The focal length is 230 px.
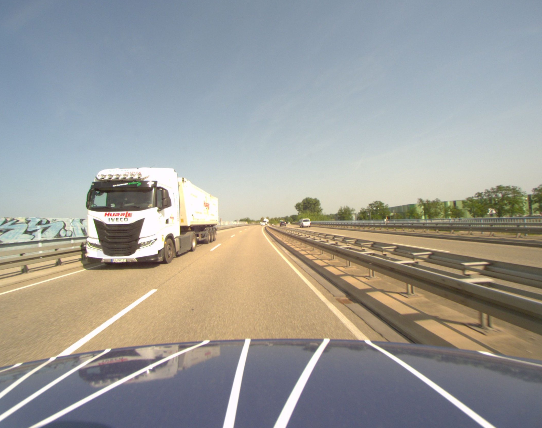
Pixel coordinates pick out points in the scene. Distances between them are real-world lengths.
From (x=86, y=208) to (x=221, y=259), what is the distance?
555 centimetres

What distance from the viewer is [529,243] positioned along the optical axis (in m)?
12.5

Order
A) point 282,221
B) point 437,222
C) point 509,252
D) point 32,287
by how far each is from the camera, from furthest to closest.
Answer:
point 282,221
point 437,222
point 509,252
point 32,287

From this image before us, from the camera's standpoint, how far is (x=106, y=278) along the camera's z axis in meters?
6.86

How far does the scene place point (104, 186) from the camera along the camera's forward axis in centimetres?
770

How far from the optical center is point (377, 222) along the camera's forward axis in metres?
27.6

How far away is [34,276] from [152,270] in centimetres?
364

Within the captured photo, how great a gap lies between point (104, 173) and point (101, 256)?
2.99 metres

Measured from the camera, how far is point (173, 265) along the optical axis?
8840 mm

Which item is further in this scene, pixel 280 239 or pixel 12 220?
pixel 280 239

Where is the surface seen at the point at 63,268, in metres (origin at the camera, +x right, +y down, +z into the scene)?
(-8.06, 2.10, 8.13)

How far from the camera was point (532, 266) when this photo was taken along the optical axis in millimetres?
8501

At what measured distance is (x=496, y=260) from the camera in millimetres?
9692

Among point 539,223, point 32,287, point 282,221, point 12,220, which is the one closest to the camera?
point 32,287

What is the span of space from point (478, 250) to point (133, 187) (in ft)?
50.6

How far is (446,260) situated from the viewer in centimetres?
990

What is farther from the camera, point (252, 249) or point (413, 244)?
point (413, 244)

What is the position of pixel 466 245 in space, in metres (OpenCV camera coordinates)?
(10.54, 1.77, 13.92)

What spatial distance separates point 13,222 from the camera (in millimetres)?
8952

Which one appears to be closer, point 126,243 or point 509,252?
point 126,243

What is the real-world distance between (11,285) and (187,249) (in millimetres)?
6304

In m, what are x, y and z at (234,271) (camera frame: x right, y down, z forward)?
(-1.31, 1.98, 7.89)

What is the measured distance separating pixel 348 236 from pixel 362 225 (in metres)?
8.51
